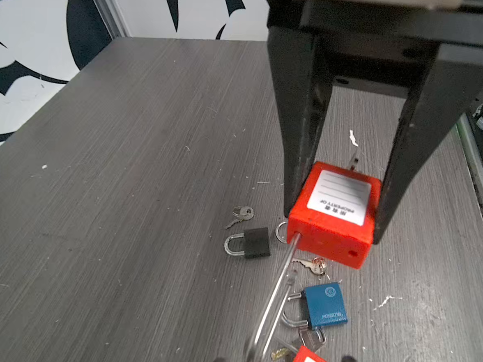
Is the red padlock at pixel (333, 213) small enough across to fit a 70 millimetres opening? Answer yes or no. yes
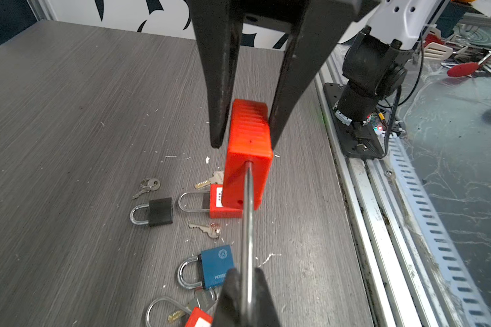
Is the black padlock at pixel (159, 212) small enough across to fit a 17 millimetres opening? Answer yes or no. no
